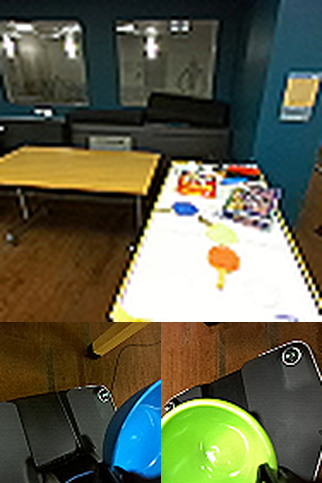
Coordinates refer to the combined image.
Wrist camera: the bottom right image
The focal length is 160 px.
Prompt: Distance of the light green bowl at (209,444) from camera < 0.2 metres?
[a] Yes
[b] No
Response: [a] Yes

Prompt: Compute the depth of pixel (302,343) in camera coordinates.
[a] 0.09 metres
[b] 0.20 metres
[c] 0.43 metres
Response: [c] 0.43 metres

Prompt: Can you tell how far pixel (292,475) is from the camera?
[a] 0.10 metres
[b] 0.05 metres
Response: [a] 0.10 metres

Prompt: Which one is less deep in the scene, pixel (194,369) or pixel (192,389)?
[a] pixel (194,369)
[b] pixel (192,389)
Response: [b] pixel (192,389)

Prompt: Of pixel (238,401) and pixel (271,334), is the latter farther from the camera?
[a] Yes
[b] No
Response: [a] Yes

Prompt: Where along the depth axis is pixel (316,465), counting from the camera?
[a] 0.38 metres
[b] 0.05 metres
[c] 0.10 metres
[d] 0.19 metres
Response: [a] 0.38 metres

